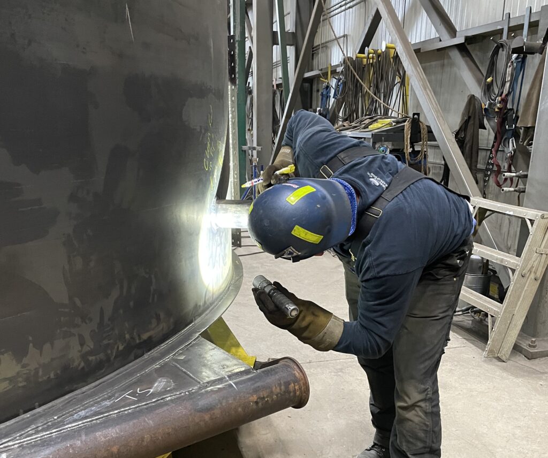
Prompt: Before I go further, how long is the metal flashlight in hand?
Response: 15 cm

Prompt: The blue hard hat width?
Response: 25 cm

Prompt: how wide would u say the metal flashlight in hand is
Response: 3 cm

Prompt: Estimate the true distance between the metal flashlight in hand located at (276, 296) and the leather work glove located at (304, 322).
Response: 11 cm

